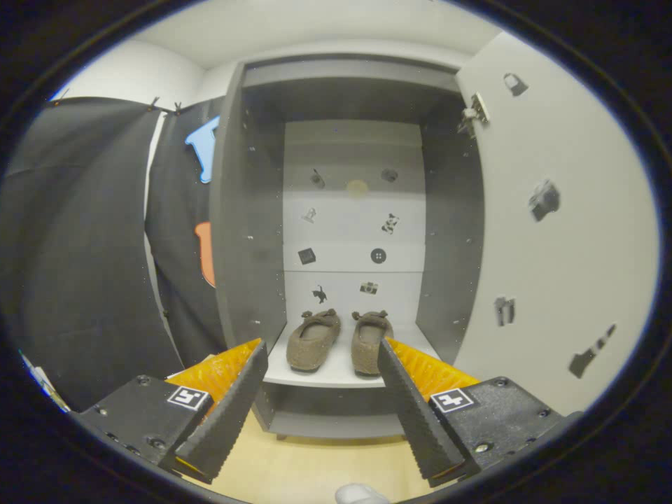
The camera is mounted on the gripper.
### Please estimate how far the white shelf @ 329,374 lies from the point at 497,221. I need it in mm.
Just about 394 millimeters.

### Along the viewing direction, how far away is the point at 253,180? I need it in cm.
Its depth is about 35.9 centimeters.

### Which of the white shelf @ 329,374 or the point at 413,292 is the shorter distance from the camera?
It's the white shelf @ 329,374.

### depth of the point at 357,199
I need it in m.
Roughly 0.541 meters from the viewpoint.

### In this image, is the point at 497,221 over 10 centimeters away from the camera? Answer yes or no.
yes

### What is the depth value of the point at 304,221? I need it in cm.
Looks like 54.6 centimeters.

